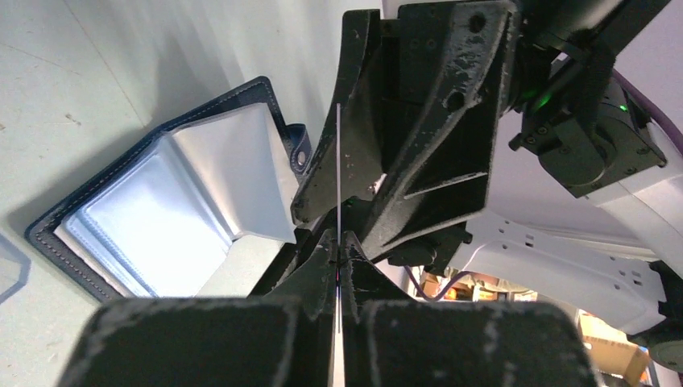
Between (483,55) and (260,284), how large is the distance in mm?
255

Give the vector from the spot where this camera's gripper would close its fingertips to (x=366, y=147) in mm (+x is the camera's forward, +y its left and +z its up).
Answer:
(51, -15, 46)

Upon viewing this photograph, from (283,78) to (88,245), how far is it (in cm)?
20.3

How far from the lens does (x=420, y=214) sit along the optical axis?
0.571 ft

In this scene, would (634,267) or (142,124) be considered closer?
(142,124)

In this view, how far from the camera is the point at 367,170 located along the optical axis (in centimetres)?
20.7

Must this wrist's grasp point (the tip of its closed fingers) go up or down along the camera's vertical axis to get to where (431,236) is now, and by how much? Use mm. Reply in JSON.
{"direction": "down", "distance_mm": 25}

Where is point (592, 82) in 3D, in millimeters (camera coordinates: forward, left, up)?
(205, -148, 66)

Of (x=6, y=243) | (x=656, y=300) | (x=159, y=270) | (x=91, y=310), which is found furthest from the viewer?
(x=656, y=300)

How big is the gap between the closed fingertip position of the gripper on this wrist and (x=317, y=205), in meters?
0.044

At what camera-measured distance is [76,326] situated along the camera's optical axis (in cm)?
17.2

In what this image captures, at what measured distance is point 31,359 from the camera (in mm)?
156

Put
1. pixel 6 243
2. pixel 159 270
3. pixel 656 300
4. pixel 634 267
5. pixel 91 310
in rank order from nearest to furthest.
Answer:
pixel 6 243 → pixel 91 310 → pixel 159 270 → pixel 656 300 → pixel 634 267

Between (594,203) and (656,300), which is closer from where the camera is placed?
(594,203)

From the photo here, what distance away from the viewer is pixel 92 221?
0.164m

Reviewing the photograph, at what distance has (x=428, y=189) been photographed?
162 mm

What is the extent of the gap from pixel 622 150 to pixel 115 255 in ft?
1.023

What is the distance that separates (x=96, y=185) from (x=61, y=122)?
3.2 centimetres

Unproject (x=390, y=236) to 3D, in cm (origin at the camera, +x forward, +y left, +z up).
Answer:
(16.2, -2.2, -2.0)

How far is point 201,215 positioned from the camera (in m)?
0.227

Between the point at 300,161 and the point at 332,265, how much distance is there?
0.493ft

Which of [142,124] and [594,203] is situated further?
[594,203]

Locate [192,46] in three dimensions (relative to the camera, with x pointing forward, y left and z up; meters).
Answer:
(0.217, 0.096, 0.093)

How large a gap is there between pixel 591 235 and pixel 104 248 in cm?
72.3

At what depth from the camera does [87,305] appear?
17.5cm

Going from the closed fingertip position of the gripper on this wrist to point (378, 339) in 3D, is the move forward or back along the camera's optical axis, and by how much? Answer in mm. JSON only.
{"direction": "back", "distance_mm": 117}

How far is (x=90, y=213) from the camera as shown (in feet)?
0.536
